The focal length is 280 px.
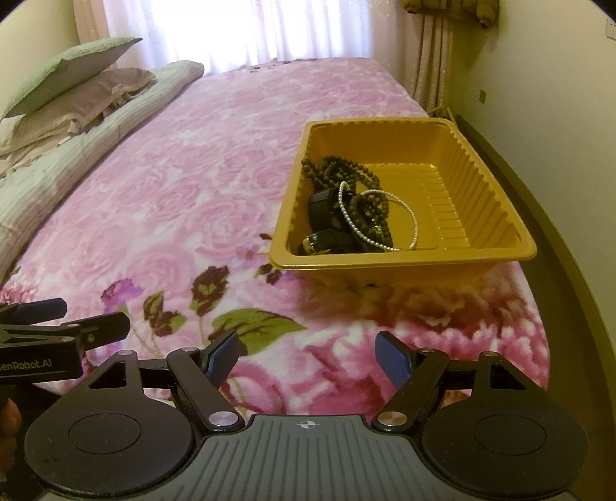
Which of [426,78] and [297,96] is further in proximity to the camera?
[426,78]

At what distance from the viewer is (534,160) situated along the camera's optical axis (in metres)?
1.048

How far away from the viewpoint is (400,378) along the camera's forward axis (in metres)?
0.095

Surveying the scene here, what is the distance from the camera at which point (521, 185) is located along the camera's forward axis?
47.12 inches

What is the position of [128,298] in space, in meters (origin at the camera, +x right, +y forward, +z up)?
(-0.193, 0.267, -0.035)

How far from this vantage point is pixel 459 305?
0.743 feet

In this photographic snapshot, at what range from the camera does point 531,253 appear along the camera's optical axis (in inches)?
6.56

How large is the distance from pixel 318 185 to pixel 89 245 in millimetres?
348

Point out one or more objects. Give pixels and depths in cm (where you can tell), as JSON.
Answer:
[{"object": "wall", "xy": [558, 115]}, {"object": "white pearl string", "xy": [409, 209]}, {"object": "gold buckle", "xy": [309, 244], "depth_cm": 23.1}, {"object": "yellow ribbed plastic tray", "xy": [477, 185], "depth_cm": 24.8}]

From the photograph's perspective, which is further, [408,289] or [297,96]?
[297,96]

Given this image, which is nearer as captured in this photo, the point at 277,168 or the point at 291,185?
the point at 291,185

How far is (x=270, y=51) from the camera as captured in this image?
4.857 ft

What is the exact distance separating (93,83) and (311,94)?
2.276ft

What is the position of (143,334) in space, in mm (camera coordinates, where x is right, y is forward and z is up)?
(-156, 237, -65)

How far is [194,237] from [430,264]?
0.859 feet

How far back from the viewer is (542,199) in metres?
1.041

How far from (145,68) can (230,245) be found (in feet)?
7.091

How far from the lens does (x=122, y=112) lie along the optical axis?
64.4cm
